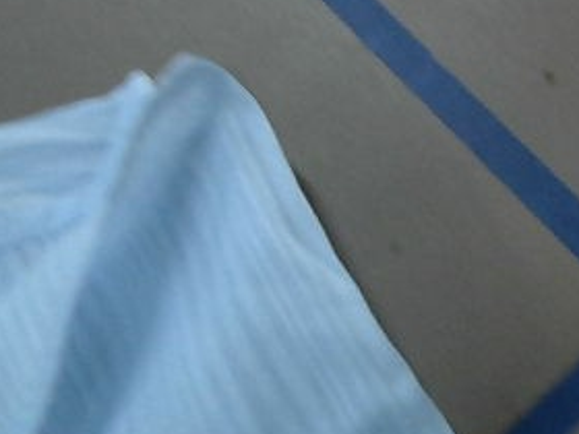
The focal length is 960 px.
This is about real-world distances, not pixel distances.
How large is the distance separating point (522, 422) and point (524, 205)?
48 mm

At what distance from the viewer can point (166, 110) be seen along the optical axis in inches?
9.19

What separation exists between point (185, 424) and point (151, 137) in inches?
2.61

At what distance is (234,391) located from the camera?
215 millimetres

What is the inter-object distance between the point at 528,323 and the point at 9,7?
0.16m

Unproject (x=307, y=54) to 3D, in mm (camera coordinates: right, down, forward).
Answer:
(4, -40, 238)

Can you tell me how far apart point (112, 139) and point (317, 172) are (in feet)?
0.16

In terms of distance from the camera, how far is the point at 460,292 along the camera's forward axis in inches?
8.58

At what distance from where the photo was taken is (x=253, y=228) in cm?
22.4

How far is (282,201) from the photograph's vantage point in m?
0.23

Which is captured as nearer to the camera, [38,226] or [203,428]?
[203,428]

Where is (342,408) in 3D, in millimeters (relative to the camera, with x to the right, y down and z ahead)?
(12, 41, 211)

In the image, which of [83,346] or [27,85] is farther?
[27,85]

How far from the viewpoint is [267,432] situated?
212 millimetres

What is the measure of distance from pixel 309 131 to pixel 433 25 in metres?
0.04

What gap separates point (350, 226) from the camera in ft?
0.74

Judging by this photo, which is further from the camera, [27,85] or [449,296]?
[27,85]

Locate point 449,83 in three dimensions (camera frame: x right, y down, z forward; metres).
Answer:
(0.039, -0.032, 0.227)

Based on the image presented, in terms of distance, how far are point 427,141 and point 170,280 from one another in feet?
0.22

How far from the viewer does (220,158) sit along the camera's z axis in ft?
0.75

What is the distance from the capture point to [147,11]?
0.25 metres
